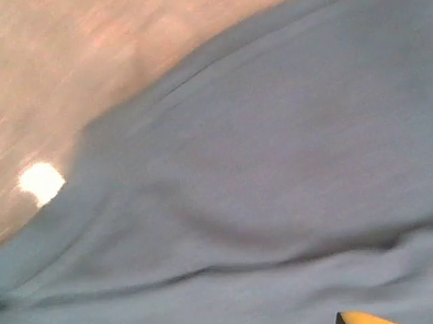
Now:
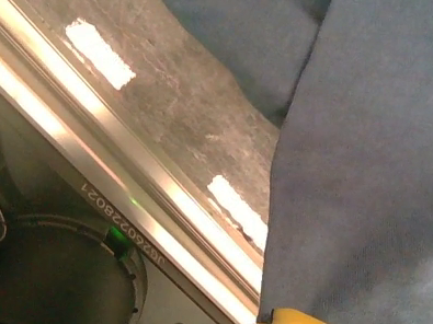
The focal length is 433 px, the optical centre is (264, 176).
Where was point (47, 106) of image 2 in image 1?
out of view
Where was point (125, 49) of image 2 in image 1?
out of view
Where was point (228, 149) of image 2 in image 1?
out of view
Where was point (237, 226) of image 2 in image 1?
out of view
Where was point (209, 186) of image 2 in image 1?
out of view
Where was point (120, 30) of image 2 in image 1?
out of view
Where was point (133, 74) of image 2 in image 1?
out of view
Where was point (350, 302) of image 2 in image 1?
out of view
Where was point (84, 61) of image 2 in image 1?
out of view
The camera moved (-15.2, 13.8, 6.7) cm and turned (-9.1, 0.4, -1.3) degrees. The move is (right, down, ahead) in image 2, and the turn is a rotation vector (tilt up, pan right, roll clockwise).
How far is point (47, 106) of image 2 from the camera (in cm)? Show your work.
Match in image 1: out of view, so can't triangulate
Depth by eye ≈ 15.8 cm
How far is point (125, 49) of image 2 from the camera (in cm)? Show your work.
Match in image 1: out of view, so can't triangulate
Depth by eye ≈ 15.2 cm
